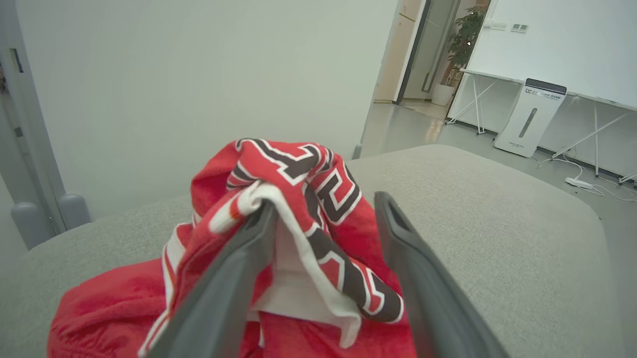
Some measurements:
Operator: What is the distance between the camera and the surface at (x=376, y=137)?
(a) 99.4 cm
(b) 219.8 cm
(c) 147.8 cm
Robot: (b) 219.8 cm
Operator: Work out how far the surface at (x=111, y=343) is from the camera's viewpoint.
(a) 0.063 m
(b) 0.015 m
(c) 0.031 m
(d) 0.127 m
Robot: (d) 0.127 m
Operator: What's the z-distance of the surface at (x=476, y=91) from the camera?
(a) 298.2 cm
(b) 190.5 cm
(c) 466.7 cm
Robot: (a) 298.2 cm
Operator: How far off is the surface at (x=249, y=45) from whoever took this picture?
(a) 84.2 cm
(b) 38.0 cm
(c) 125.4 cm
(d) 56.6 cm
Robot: (d) 56.6 cm
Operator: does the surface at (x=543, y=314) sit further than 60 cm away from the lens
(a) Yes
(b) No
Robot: (b) No
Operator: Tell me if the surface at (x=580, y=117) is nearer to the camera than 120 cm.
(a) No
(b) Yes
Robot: (a) No
